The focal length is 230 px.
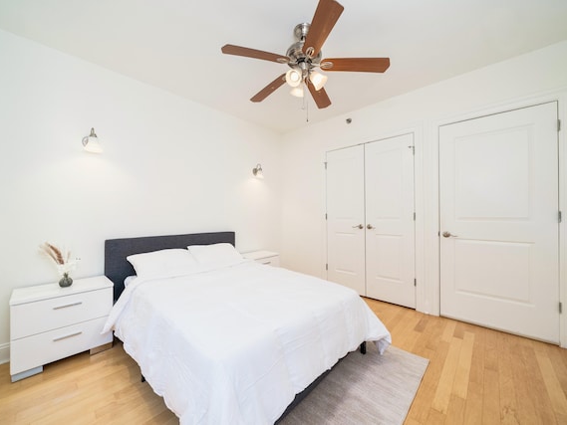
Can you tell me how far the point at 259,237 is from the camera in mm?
3882

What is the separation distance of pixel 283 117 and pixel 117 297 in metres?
3.13

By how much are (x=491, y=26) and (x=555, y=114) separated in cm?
102

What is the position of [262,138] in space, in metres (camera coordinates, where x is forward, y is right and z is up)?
(3.92, -0.37, 1.26)

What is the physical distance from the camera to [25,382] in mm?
1618

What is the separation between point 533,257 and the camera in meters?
2.19

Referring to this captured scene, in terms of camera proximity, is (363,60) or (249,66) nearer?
(363,60)

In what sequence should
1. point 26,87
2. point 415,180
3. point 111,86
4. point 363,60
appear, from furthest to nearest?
point 415,180, point 111,86, point 26,87, point 363,60

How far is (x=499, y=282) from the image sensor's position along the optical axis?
7.70ft

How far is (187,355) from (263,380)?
1.30ft

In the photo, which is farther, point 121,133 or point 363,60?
point 121,133

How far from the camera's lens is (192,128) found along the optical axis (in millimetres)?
3006

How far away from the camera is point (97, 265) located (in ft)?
7.45

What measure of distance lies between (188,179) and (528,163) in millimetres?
3631

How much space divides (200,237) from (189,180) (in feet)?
2.49

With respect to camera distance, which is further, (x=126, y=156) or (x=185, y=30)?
(x=126, y=156)

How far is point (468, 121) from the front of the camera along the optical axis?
2484 mm

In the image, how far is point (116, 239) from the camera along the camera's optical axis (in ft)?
7.68

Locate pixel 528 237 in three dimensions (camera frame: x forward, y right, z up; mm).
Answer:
(2206, 2315, -237)

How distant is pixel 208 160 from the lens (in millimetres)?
3178

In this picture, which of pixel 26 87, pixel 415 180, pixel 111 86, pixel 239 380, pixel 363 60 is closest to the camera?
pixel 239 380

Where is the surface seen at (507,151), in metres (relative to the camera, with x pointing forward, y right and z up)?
(2.29, 2.20, 0.60)

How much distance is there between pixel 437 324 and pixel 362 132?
99.4 inches
